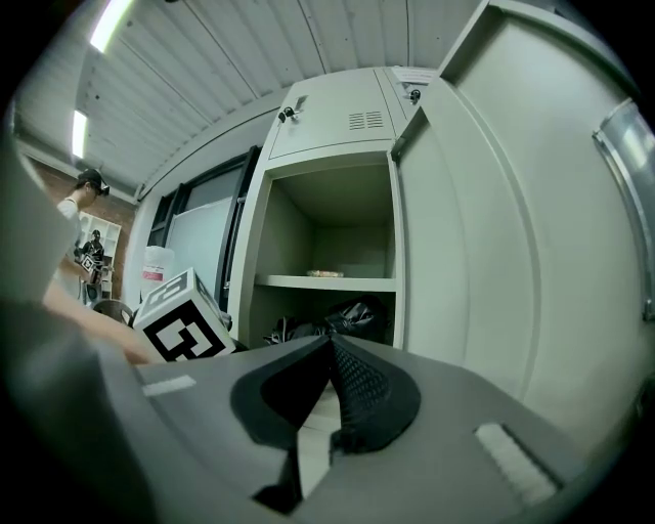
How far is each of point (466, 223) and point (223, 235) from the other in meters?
1.461

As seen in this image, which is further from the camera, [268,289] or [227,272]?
[227,272]

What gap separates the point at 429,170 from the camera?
141 mm

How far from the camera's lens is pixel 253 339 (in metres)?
0.251

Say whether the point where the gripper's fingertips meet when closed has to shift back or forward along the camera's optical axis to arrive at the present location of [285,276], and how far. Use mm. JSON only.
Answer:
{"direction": "forward", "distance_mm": 173}

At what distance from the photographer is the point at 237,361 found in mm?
61

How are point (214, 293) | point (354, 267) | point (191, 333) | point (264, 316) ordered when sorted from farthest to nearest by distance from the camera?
1. point (214, 293)
2. point (354, 267)
3. point (264, 316)
4. point (191, 333)

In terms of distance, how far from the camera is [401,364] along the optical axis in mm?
64

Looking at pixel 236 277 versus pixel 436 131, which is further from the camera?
pixel 236 277

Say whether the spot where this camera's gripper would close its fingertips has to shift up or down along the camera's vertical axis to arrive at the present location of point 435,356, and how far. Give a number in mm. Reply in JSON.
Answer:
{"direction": "down", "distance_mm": 40}

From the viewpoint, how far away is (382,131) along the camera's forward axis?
226 mm

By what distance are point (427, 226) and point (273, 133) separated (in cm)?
39.3

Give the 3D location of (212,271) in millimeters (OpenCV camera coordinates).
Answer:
(-1076, 110, 1226)

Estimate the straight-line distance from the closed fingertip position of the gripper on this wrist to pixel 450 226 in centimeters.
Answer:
14.2

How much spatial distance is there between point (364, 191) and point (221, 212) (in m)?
1.613

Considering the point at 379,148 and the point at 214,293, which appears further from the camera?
the point at 214,293

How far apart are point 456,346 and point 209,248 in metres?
1.786

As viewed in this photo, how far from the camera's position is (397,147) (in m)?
0.197

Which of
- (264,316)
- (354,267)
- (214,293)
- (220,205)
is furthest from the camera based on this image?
(220,205)

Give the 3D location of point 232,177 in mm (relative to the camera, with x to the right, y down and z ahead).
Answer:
(-1128, -966, 1516)

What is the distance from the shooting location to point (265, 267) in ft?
1.064

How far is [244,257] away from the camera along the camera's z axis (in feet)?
0.802

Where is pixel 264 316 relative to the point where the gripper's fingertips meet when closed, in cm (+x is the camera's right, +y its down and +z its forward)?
(-12.5, 6.4, 18.7)

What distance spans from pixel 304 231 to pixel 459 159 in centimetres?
47.9

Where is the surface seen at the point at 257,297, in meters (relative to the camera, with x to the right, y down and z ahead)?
(-0.141, 0.074, 0.284)

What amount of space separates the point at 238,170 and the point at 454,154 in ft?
6.786

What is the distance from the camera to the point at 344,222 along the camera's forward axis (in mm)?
577
